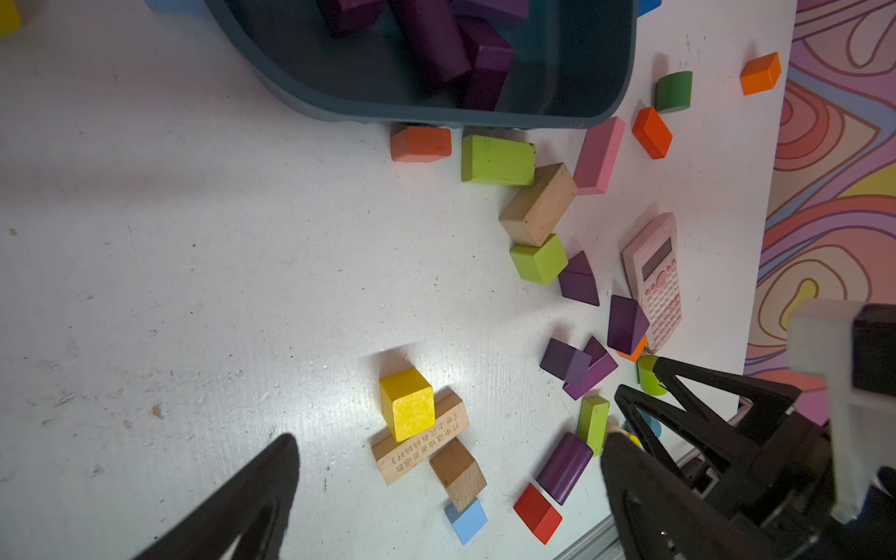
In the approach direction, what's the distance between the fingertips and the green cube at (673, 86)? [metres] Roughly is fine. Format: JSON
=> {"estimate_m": 0.30}
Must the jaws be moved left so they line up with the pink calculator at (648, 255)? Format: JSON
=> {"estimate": false}
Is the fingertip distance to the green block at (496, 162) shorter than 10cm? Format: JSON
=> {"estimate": false}
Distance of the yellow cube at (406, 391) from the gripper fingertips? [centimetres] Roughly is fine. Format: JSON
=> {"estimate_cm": 12}
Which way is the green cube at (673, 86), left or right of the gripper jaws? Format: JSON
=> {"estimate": "right"}
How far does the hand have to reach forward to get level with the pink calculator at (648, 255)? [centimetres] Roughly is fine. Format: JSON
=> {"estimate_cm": 25}
